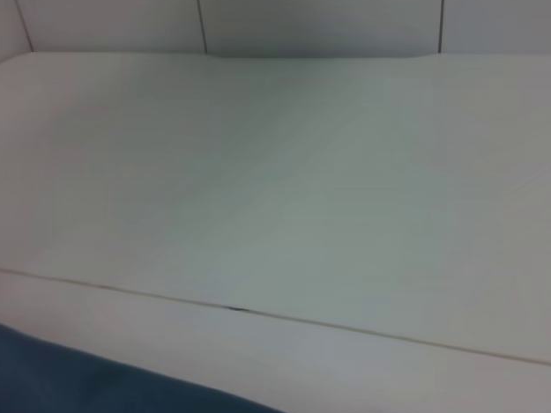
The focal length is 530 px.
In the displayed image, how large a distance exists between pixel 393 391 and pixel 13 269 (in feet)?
1.054

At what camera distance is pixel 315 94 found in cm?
75.6

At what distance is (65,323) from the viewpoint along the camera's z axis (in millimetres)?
383

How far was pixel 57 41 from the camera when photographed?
1.066m

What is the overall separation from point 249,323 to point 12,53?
923 mm

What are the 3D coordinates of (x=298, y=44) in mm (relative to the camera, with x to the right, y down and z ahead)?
(38, -269, 888)

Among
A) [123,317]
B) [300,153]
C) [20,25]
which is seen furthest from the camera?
[20,25]

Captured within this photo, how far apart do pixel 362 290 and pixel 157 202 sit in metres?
0.236

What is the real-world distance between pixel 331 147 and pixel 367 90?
0.194 m

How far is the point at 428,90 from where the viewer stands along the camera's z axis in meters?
0.731

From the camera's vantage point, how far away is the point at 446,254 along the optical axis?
0.410 metres

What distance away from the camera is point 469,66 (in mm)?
798

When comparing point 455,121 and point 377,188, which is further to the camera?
point 455,121

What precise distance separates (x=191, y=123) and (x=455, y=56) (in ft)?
1.434

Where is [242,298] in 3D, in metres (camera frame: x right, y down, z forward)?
(-0.024, 0.067, 0.388)

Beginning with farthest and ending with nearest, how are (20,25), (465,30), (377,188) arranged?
1. (20,25)
2. (465,30)
3. (377,188)

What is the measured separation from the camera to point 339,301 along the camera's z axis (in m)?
0.375

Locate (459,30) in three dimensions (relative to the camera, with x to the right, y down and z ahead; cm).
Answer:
(27.9, -26.7, 81.4)

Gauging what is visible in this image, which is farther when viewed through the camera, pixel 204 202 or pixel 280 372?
pixel 204 202

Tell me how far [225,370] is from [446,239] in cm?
20.8

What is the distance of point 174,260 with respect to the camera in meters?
0.437

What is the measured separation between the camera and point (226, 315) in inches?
14.69

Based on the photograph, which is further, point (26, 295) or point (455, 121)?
point (455, 121)
